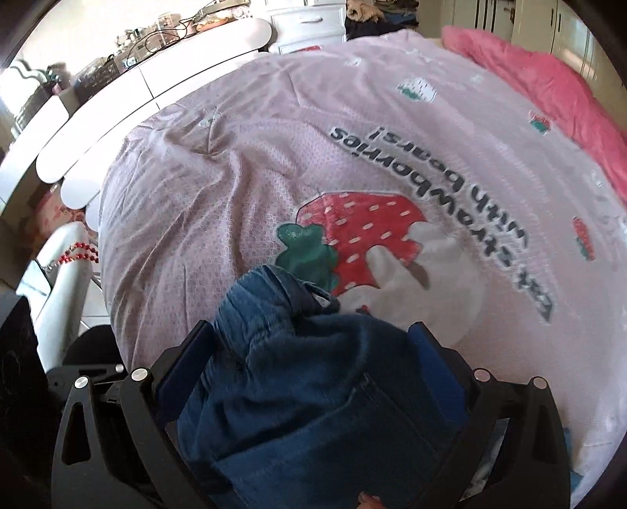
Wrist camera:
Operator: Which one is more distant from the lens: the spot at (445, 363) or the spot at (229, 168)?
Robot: the spot at (229, 168)
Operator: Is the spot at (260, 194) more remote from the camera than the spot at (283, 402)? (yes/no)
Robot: yes
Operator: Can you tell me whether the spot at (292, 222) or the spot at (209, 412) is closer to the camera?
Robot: the spot at (209, 412)
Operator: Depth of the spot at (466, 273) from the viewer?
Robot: roughly 5.8 in
